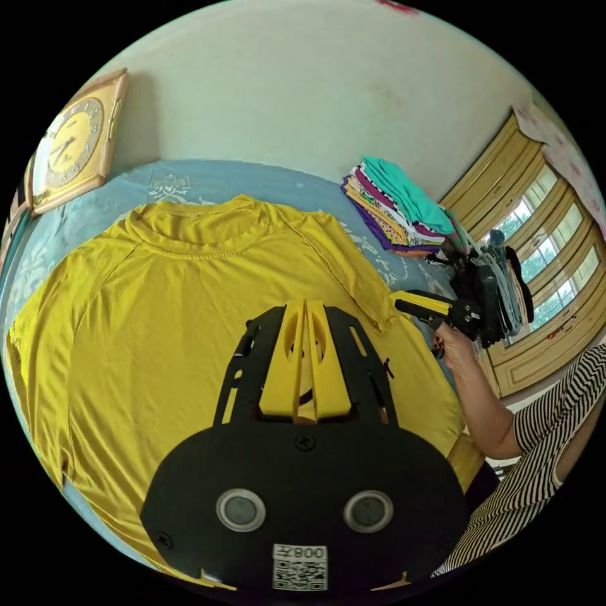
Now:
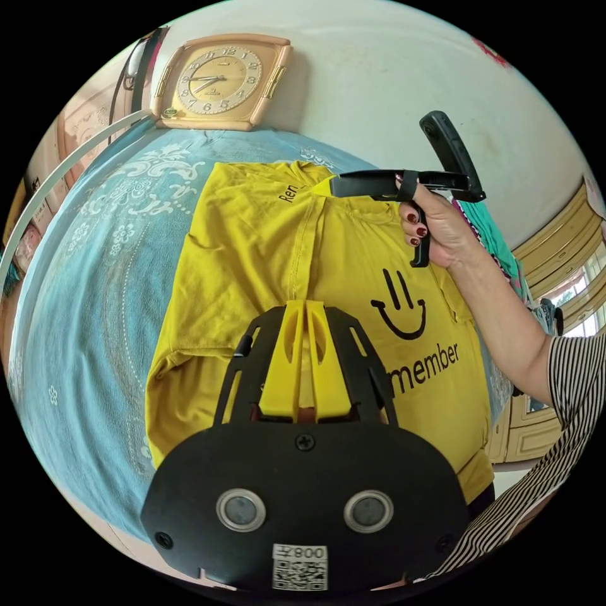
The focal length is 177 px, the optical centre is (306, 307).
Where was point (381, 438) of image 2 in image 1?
on the gripper
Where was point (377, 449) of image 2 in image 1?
on the gripper
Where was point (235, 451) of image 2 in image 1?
on the gripper
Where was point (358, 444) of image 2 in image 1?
on the gripper
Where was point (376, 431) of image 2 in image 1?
on the gripper
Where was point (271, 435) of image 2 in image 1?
on the gripper
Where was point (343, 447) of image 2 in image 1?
on the gripper
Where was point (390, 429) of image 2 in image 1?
on the gripper
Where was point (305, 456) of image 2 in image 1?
on the gripper
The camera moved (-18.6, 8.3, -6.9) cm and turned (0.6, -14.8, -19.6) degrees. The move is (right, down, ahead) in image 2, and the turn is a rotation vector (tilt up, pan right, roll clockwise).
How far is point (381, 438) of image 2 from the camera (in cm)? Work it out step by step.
Same point in image 1: it moves with the camera, so can't triangulate
Estimated depth ≈ 4.7 cm
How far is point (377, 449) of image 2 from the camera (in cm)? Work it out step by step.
Same point in image 1: it moves with the camera, so can't triangulate
Estimated depth ≈ 4.3 cm
